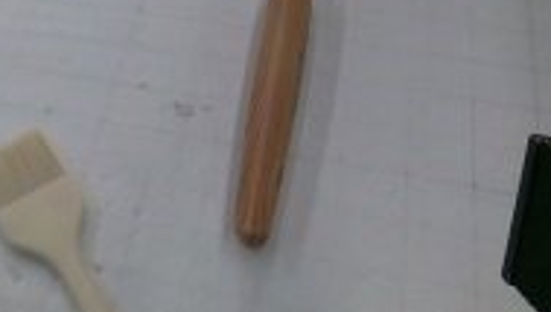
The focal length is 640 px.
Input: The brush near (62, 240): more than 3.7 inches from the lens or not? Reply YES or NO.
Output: YES.
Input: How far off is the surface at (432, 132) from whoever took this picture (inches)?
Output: 10.3 inches.
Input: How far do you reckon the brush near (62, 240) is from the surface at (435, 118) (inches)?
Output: 6.0 inches.
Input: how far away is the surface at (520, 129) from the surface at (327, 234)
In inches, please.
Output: 3.5 inches.
